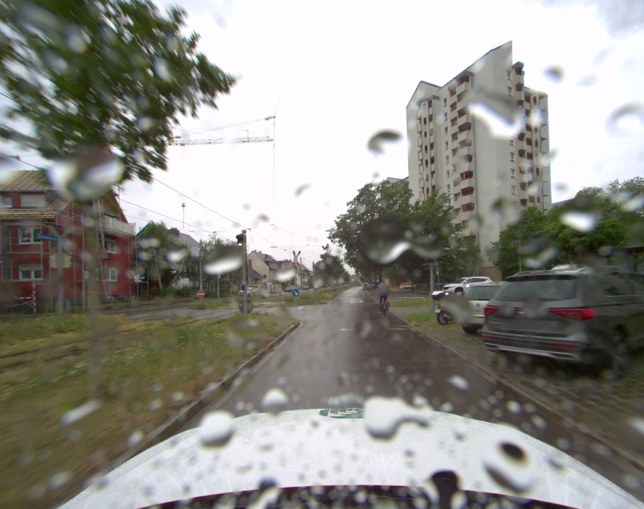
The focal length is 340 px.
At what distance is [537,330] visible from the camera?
4782 millimetres

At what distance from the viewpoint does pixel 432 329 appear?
1031 cm

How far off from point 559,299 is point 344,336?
20.1ft

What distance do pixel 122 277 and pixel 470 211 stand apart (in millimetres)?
48916

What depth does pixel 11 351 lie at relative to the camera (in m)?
9.33

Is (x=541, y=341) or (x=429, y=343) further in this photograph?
(x=429, y=343)

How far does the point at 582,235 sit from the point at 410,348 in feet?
41.7

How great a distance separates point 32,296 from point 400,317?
25084 mm

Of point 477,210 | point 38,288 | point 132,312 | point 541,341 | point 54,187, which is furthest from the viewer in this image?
point 477,210

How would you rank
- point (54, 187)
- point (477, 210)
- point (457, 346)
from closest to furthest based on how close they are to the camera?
1. point (54, 187)
2. point (457, 346)
3. point (477, 210)

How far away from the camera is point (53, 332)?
509 inches

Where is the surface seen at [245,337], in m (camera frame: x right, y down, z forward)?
(-1.96, 2.15, 8.75)

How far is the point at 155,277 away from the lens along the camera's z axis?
42183 millimetres

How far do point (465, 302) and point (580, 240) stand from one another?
9584mm

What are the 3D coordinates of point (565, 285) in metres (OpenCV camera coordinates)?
(3.56, 0.44, 4.63)

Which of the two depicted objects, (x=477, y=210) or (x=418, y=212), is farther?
(x=477, y=210)

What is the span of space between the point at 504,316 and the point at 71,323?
52.7 feet

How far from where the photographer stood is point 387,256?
40845 mm

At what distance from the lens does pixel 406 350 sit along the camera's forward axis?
7.45m

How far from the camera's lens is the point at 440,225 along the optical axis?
43.3 meters

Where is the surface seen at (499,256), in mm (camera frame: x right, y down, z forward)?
(25421, 311, 46400)

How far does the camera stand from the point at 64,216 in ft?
91.5
